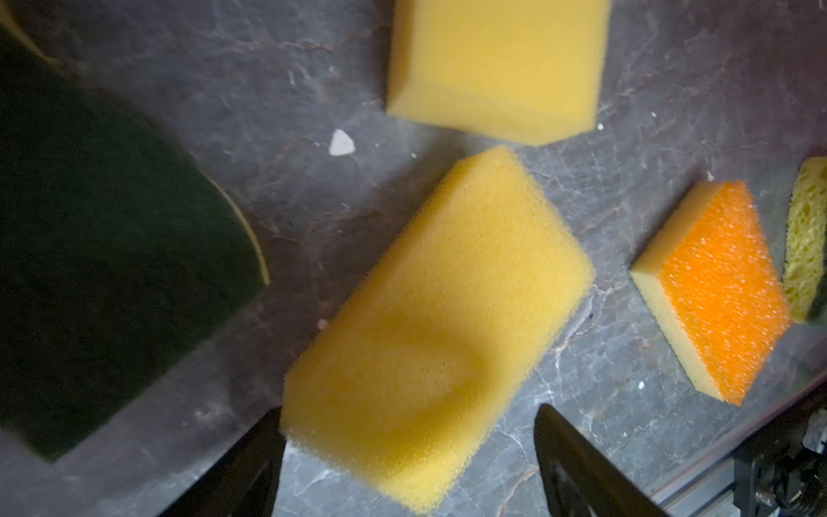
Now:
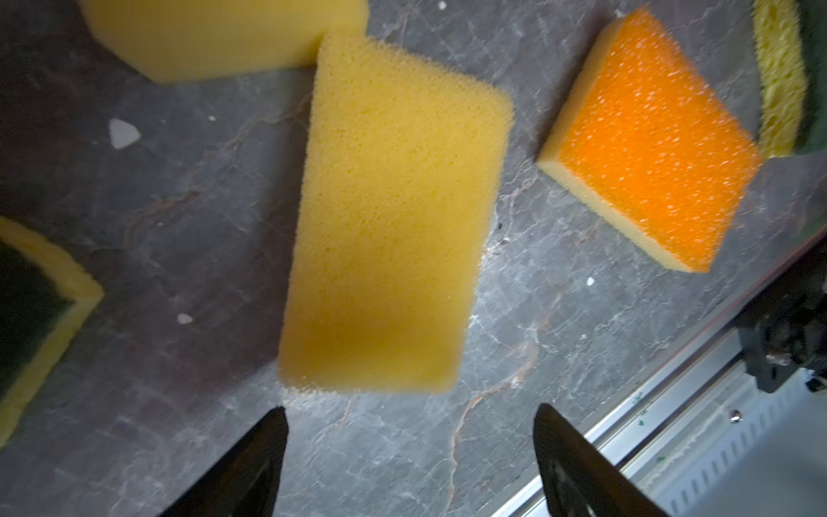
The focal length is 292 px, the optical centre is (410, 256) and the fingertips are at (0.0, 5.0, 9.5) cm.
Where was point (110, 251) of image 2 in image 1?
[288, 242]
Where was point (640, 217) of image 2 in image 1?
[704, 343]
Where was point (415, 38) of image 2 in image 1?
[575, 145]
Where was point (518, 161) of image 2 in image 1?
[617, 265]
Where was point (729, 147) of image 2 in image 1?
[771, 305]
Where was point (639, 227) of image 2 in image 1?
[698, 351]
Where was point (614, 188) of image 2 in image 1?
[694, 314]
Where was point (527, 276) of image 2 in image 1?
[598, 366]
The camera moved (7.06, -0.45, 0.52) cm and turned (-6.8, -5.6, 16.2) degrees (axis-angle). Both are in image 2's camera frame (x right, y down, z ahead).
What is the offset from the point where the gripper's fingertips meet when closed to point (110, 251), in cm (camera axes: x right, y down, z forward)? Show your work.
Same point in image 1: (288, 242)
Lens distortion: small
With the camera's turn undone = (288, 242) rotated by (6.8, 5.6, -16.2) degrees = (316, 238)
Parallax in x = 316 - 110 = 206 px
Pixels from centre = 316 - 410 = -94 px
Depth = (focal length × move right - pixels from centre × move ahead) / parallax = (292 × 7.06 - (-94) × 0.52) / 206 = (2061.52 - (-48.88)) / 206 = 2110.4 / 206 = 10.2 cm
Right of the camera = (x - centre x) × depth / focal length = (110 - 410) × 10.2 / 292 = -10.5 cm
Down from the camera = (y - centre y) × depth / focal length = (251 - 256) × 10.2 / 292 = -0.2 cm
Offset = (right, down, depth) - fingertips = (-10.5, -0.2, 10.2) - (0.0, 5.0, 9.5) = (-10.5, -5.2, 0.7) cm
Between the fingers? no
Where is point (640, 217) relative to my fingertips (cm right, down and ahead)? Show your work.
Same point in image 1: (704, 343)
Lens distortion: small
With the camera's turn undone = (704, 343) rotated by (6.8, 5.6, -16.2) degrees = (773, 217)
Parallax in x = 773 - 640 = 133 px
Pixels from centre = 773 - 410 = 363 px
Depth = (focal length × move right - pixels from centre × move ahead) / parallax = (292 × 7.06 - 363 × 0.52) / 133 = (2061.52 - 188.76) / 133 = 1872.76 / 133 = 14.1 cm
Right of the camera = (x - centre x) × depth / focal length = (640 - 410) × 14.1 / 292 = 11.1 cm
Down from the camera = (y - centre y) × depth / focal length = (217 - 256) × 14.1 / 292 = -1.9 cm
Offset = (right, down, depth) - fingertips = (11.1, -1.9, 14.1) - (0.0, 5.0, 9.5) = (11.1, -6.9, 4.6) cm
Between the fingers? no
